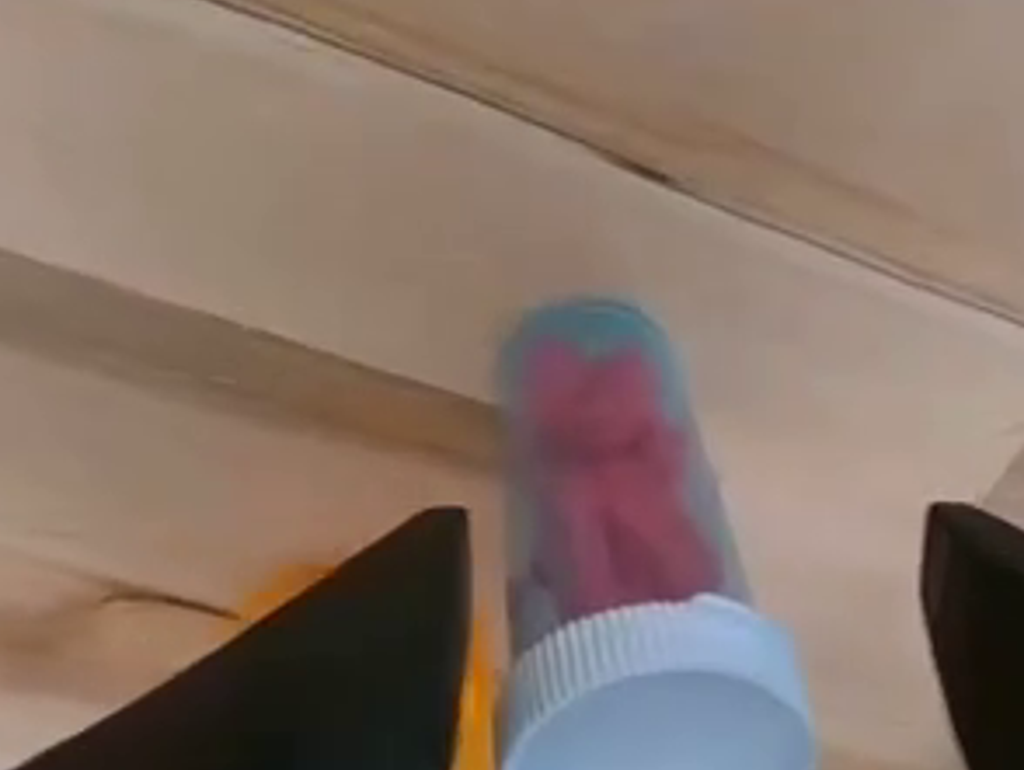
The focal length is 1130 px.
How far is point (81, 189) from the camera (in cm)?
12.7
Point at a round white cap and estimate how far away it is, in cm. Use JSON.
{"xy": [649, 642], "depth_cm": 9.9}
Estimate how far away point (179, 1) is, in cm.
11.8
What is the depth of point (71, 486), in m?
0.147
